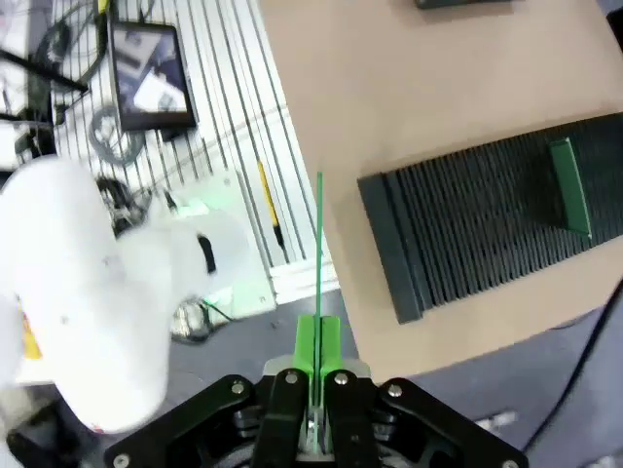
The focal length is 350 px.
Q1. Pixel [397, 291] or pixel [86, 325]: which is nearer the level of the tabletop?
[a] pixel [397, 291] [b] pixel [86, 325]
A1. a

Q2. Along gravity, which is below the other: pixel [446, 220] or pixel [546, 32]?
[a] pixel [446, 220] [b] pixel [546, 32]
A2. b

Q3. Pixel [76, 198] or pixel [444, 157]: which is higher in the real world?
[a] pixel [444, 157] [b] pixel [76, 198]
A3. b

